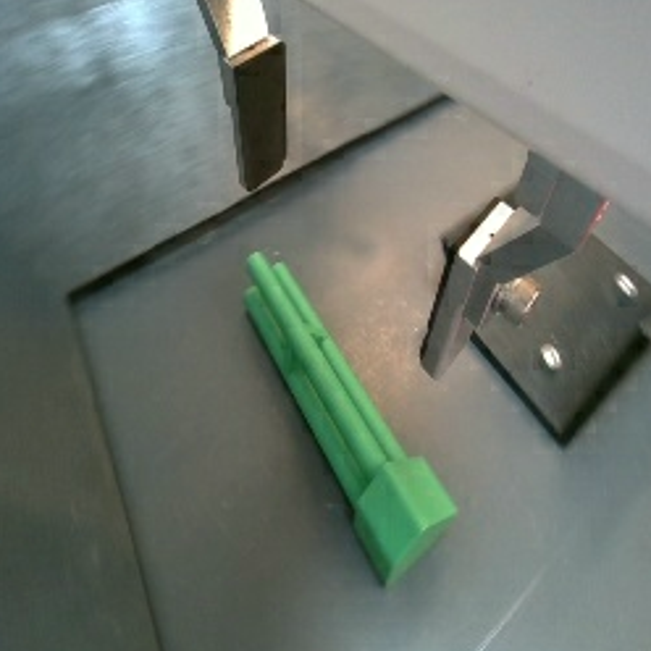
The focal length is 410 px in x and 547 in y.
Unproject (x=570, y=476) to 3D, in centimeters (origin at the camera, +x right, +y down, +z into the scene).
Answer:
(12.9, 5.9, 21.6)

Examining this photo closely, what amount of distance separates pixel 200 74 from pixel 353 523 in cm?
24.3

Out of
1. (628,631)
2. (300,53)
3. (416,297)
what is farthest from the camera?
(300,53)

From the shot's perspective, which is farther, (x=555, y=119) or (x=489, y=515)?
(x=489, y=515)

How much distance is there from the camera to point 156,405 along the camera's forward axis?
9.06 inches

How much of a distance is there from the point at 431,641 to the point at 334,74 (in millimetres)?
297

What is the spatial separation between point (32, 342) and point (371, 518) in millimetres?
188

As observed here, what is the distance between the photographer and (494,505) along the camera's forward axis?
0.208 meters

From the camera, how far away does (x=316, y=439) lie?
0.223 meters

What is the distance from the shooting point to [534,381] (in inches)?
9.24

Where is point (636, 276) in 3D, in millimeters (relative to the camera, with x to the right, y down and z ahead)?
(205, -24, 274)

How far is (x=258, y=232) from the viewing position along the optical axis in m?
0.298

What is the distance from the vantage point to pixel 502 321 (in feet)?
0.836

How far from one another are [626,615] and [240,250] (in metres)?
0.260

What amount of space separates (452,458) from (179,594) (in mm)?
145

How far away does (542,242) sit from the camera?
0.304 ft

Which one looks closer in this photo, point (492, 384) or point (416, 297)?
point (492, 384)

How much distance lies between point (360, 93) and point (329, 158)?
0.161 feet

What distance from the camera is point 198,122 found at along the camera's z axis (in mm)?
285

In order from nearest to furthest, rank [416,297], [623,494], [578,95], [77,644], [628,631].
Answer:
1. [578,95]
2. [77,644]
3. [628,631]
4. [623,494]
5. [416,297]

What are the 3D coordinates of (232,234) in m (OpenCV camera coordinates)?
(-0.067, -0.049, 0.296)

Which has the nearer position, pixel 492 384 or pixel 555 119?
pixel 555 119

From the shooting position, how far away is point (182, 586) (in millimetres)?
186
